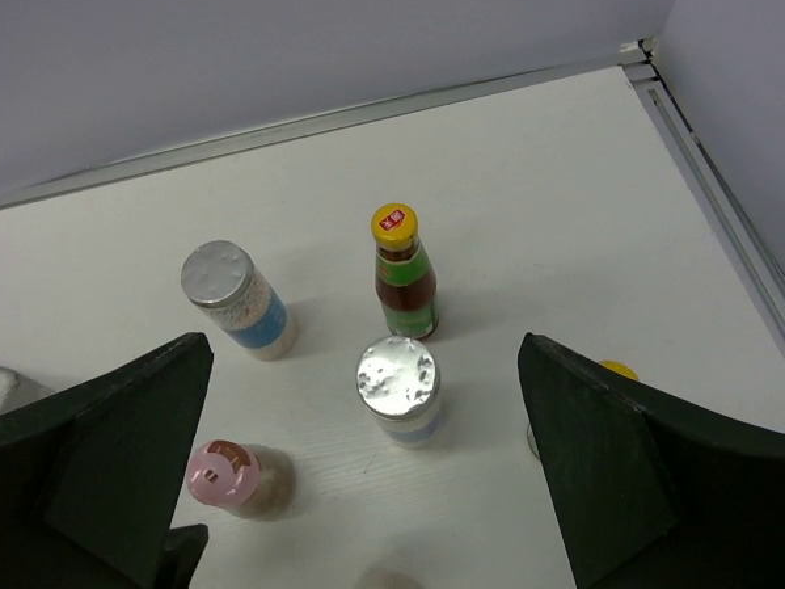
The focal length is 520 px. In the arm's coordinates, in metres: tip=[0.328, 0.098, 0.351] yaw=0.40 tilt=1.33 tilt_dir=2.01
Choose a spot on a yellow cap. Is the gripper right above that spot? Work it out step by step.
Yellow cap: at (393, 222)
Going straight down, the gripper lands at: (429, 472)
Offset right in the image ≈ -0.006 m
Offset up in the image ≈ 0.143 m
Image right, in the arm's axes = (cos(yaw), sin(yaw)) = (cos(0.40), sin(0.40)) = (0.921, 0.389)
Image up, in the arm's axes = (-sin(yaw), cos(yaw)) = (-0.389, 0.921)
Move = offset right × image right + offset up × image up = -0.006 × (0.921, 0.389) + 0.143 × (-0.389, 0.921) = (-0.061, 0.129) m
Goal = tip + move = (0.328, 0.098) + (-0.061, 0.129) = (0.267, 0.227) m
Length of the move = √((-0.061)² + 0.129²) = 0.143 m
Lined up (within 0.02 m)? 0.143 ≥ 0.02, so no
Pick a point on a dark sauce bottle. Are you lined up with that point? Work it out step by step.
Dark sauce bottle: at (405, 284)
Going straight down, the gripper lands at: (429, 472)
Offset right in the image ≈ -0.004 m
Offset up in the image ≈ 0.126 m
Image right, in the arm's axes = (cos(yaw), sin(yaw)) = (cos(0.40), sin(0.40)) = (0.921, 0.389)
Image up, in the arm's axes = (-sin(yaw), cos(yaw)) = (-0.389, 0.921)
Move = offset right × image right + offset up × image up = -0.004 × (0.921, 0.389) + 0.126 × (-0.389, 0.921) = (-0.053, 0.114) m
Goal = tip + move = (0.328, 0.098) + (-0.053, 0.114) = (0.275, 0.212) m
Length of the move = √((-0.053)² + 0.114²) = 0.126 m
Lined up (within 0.02 m)? 0.126 ≥ 0.02, so no
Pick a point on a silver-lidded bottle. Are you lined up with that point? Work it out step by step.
Silver-lidded bottle: at (224, 284)
Going straight down, the gripper lands at: (429, 472)
Offset right in the image ≈ -0.144 m
Offset up in the image ≈ 0.126 m
Image right, in the arm's axes = (cos(yaw), sin(yaw)) = (cos(0.40), sin(0.40)) = (0.921, 0.389)
Image up, in the arm's axes = (-sin(yaw), cos(yaw)) = (-0.389, 0.921)
Move = offset right × image right + offset up × image up = -0.144 × (0.921, 0.389) + 0.126 × (-0.389, 0.921) = (-0.182, 0.060) m
Goal = tip + move = (0.328, 0.098) + (-0.182, 0.060) = (0.146, 0.158) m
Length of the move = √((-0.182)² + 0.060²) = 0.192 m
Lined up (within 0.02 m)? 0.192 ≥ 0.02, so no
